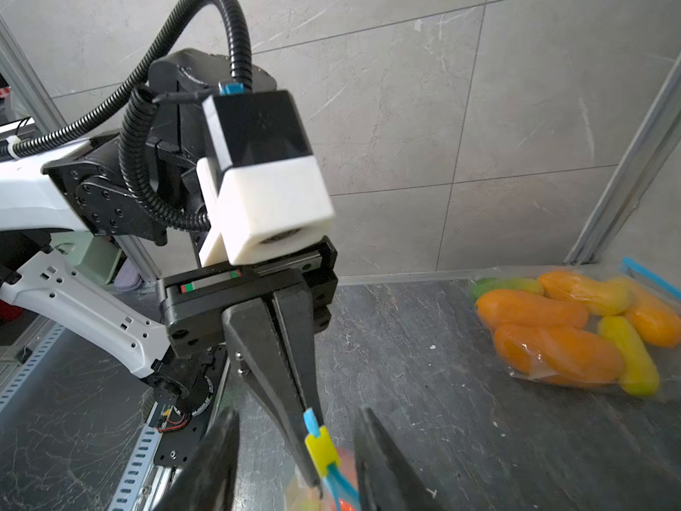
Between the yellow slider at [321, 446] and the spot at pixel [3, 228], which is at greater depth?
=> the spot at pixel [3, 228]
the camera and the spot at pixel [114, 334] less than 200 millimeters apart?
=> no
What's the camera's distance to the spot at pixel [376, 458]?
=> 72 millimeters
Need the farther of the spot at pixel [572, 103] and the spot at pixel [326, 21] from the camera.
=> the spot at pixel [572, 103]
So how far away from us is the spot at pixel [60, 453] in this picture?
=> 417 millimeters
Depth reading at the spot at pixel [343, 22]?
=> 427 millimeters
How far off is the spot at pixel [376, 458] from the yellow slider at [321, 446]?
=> 54 millimeters
